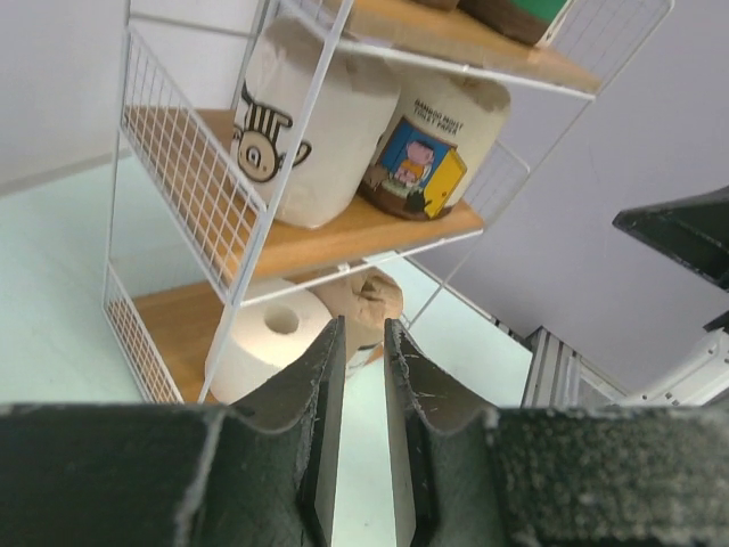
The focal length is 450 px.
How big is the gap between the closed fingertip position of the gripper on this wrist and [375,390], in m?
0.447

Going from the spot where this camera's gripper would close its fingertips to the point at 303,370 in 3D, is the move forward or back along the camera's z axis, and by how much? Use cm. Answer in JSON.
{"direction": "back", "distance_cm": 5.0}

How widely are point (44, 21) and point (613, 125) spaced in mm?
733

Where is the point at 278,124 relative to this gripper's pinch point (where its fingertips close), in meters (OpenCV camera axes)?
(-0.054, -0.112, 0.126)

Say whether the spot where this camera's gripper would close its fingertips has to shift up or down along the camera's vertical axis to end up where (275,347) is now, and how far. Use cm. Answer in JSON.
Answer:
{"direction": "down", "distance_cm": 4.8}

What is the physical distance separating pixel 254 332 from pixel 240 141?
7.41 inches

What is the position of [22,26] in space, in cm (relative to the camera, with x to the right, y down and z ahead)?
(-37.1, -26.8, 47.4)

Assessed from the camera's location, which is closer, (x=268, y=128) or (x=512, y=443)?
(x=512, y=443)

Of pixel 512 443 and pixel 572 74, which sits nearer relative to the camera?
pixel 512 443

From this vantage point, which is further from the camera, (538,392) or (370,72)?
(538,392)

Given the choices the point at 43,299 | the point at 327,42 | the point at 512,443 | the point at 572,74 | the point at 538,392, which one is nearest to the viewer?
the point at 512,443

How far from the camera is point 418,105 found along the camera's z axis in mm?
337

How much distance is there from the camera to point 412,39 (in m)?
0.196

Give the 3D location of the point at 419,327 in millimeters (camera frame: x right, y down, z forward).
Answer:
(80, 79, 699)

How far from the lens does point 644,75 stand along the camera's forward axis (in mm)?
598

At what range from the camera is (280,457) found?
4.7cm

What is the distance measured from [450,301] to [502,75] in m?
0.545

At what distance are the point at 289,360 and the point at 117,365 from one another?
192mm

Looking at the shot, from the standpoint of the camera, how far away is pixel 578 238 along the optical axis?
73.7 centimetres

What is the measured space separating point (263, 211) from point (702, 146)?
0.655 metres

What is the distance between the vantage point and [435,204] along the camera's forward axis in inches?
15.56

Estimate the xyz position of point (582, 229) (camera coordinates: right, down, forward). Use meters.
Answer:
(0.351, -0.078, 0.726)

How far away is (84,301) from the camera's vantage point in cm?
48.7

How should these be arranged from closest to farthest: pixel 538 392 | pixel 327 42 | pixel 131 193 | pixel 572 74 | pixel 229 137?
pixel 327 42
pixel 572 74
pixel 229 137
pixel 131 193
pixel 538 392

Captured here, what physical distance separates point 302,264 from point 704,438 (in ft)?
0.936

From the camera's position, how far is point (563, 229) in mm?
740

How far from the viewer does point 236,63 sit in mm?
806
